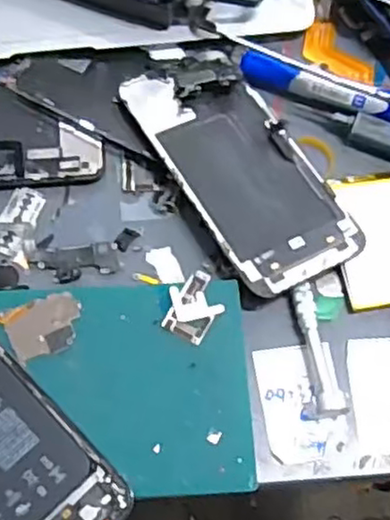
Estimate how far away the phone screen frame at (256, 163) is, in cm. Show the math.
Edge pixels: (170, 66), (316, 277)
Actual span ≈ 14.4 cm
Span in the image = √((316 - 170)² + (277 - 66)²) = 257 px
Focal length ≈ 680 px
Distance from the camera = focal length × actual span / span in the image = 680 × 14.4 / 257 = 38.1 cm
